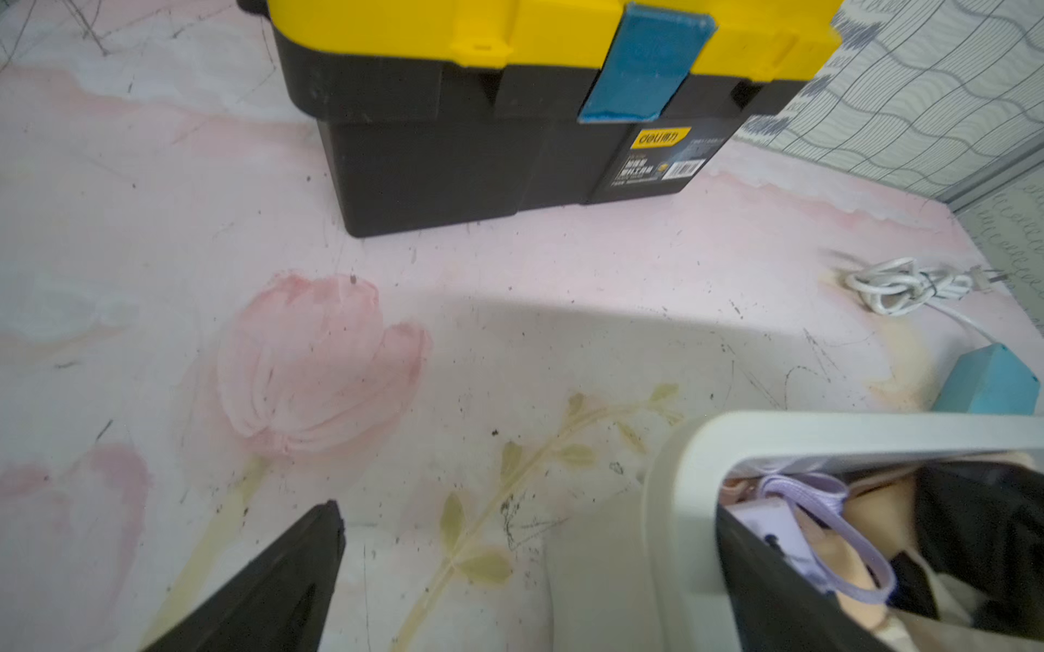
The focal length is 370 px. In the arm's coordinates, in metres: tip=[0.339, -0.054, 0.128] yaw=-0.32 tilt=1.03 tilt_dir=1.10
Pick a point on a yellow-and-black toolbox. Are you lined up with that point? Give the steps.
Yellow-and-black toolbox: pixel (537, 112)
Spot straight below the gripper: (458, 540)
Error right in the picture ~ 0.015 m
Error up in the picture ~ 0.186 m
Picture right, in the arm's axes = (cos(yaw), sin(yaw)) = (cos(-0.32), sin(-0.32)) = (0.949, -0.315)
Picture up, in the arm's axes = (-sin(yaw), cos(yaw)) = (0.315, 0.949)
Move = error right * picture right + error up * picture up = 0.015 * (0.949, -0.315) + 0.186 * (0.315, 0.949) = (0.073, 0.172) m
New position = tip + move = (0.339, -0.054) + (0.073, 0.172) = (0.412, 0.118) m
Distance to move = sqrt(0.073**2 + 0.172**2) = 0.187 m
Lined up (within 0.02 m)? 0.187 >= 0.02, so no
